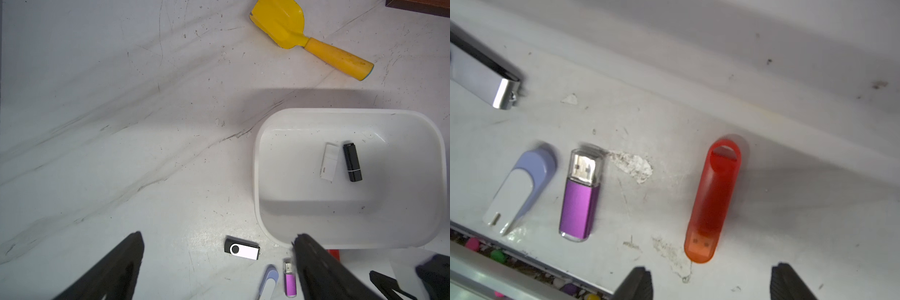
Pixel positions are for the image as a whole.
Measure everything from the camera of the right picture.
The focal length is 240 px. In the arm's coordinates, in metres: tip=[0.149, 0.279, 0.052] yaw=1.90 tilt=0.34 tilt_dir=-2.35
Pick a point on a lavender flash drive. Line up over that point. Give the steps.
Lavender flash drive: at (519, 190)
Spot straight below the gripper: (721, 233)
Error right in the image ≈ -0.114 m
Error up in the image ≈ 0.016 m
Image right, in the arm's axes = (cos(yaw), sin(yaw)) = (cos(1.90), sin(1.90)) = (-0.323, 0.946)
Image up, in the arm's axes = (-sin(yaw), cos(yaw)) = (-0.946, -0.323)
Move = error right × image right + error up × image up = -0.114 × (-0.323, 0.946) + 0.016 × (-0.946, -0.323) = (0.022, -0.113) m
New position = tip + move = (0.149, 0.279) + (0.022, -0.113) = (0.171, 0.166) m
Distance to move = √(0.022² + (-0.113)²) = 0.115 m
Already lined up (within 0.02 m)? 0.115 ≥ 0.02, so no
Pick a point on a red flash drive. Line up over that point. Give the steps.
Red flash drive: at (714, 201)
Spot straight below the gripper: (721, 233)
Error right in the image ≈ -0.003 m
Error up in the image ≈ 0.016 m
Image right, in the arm's axes = (cos(yaw), sin(yaw)) = (cos(1.90), sin(1.90)) = (-0.323, 0.946)
Image up, in the arm's axes = (-sin(yaw), cos(yaw)) = (-0.946, -0.323)
Move = error right × image right + error up × image up = -0.003 × (-0.323, 0.946) + 0.016 × (-0.946, -0.323) = (-0.014, -0.008) m
New position = tip + move = (0.149, 0.279) + (-0.014, -0.008) = (0.135, 0.271) m
Distance to move = √((-0.014)² + (-0.008)²) = 0.016 m
Already lined up (within 0.02 m)? 0.016 < 0.02, so yes
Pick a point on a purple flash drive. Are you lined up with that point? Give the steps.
Purple flash drive: at (581, 198)
Spot straight below the gripper: (721, 233)
Error right in the image ≈ -0.078 m
Error up in the image ≈ 0.013 m
Image right, in the arm's axes = (cos(yaw), sin(yaw)) = (cos(1.90), sin(1.90)) = (-0.323, 0.946)
Image up, in the arm's axes = (-sin(yaw), cos(yaw)) = (-0.946, -0.323)
Move = error right × image right + error up × image up = -0.078 × (-0.323, 0.946) + 0.013 × (-0.946, -0.323) = (0.013, -0.078) m
New position = tip + move = (0.149, 0.279) + (0.013, -0.078) = (0.162, 0.201) m
Distance to move = √(0.013² + (-0.078)²) = 0.079 m
Lined up (within 0.02 m)? 0.079 ≥ 0.02, so no
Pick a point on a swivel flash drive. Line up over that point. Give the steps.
Swivel flash drive: at (469, 65)
Spot straight below the gripper: (721, 233)
Error right in the image ≈ -0.132 m
Error up in the image ≈ 0.080 m
Image right, in the arm's axes = (cos(yaw), sin(yaw)) = (cos(1.90), sin(1.90)) = (-0.323, 0.946)
Image up, in the arm's axes = (-sin(yaw), cos(yaw)) = (-0.946, -0.323)
Move = error right × image right + error up × image up = -0.132 × (-0.323, 0.946) + 0.080 × (-0.946, -0.323) = (-0.033, -0.151) m
New position = tip + move = (0.149, 0.279) + (-0.033, -0.151) = (0.116, 0.128) m
Distance to move = √((-0.033)² + (-0.151)²) = 0.155 m
Already lined up (within 0.02 m)? 0.155 ≥ 0.02, so no
